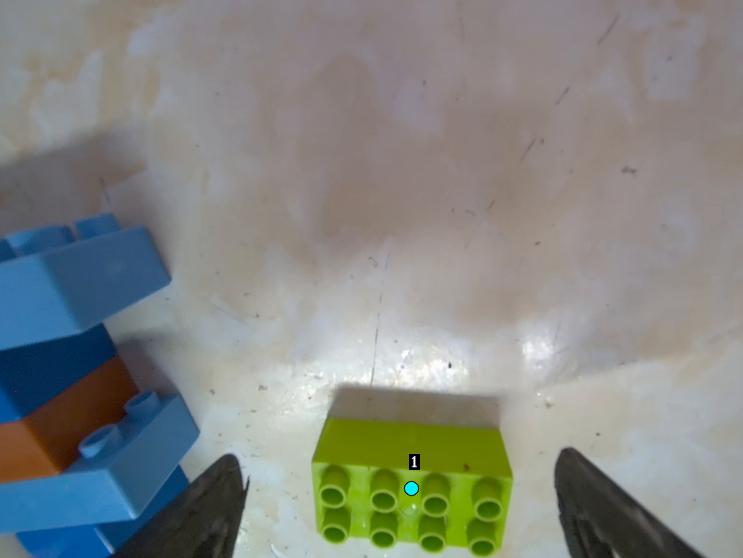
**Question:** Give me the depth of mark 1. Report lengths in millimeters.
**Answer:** Along the camera's viewing axis, mark 1 is 107 mm out.

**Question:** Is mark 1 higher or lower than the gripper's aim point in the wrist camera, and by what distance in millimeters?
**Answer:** In the wrist camera image, the vertical offset of mark 1 from the gripper's pointing line is 16 mm down.

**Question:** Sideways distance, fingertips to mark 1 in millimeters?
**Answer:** Compared with the fingertips, mark 1 sits off to the side by 4 mm right.

